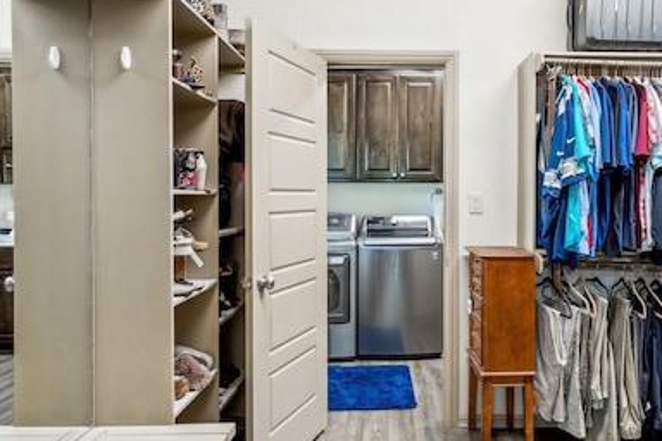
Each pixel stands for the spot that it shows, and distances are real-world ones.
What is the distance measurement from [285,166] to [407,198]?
2.23 metres

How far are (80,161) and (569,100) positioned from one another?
6.32 feet

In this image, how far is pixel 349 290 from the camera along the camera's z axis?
3876 mm

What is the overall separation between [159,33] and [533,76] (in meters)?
1.61

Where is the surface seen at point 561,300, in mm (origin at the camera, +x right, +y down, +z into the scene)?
(1150, 398, 2438)

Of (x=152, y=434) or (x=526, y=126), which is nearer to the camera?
(x=152, y=434)

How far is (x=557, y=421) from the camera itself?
7.61ft

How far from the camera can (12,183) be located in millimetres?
1530

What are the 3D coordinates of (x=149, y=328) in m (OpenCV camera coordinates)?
(-0.59, 0.35, 1.81)

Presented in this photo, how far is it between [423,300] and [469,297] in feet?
3.97

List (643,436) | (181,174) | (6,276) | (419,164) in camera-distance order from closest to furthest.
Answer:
1. (6,276)
2. (181,174)
3. (643,436)
4. (419,164)

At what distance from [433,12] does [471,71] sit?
1.21ft

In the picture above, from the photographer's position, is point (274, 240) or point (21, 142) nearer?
point (21, 142)

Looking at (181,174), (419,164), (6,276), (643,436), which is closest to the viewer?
(6,276)

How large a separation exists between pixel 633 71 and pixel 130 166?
7.82 ft

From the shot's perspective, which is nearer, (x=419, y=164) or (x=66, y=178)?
(x=66, y=178)

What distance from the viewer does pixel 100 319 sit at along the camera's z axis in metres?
1.84

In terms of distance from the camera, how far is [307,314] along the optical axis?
2557 millimetres

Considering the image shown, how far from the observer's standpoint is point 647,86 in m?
2.10

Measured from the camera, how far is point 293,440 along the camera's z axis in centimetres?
246

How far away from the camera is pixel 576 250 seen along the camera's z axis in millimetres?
2155

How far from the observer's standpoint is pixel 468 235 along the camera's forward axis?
2.65 m

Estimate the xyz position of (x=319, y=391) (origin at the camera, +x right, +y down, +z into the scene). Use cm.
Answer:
(-4, 87, 270)
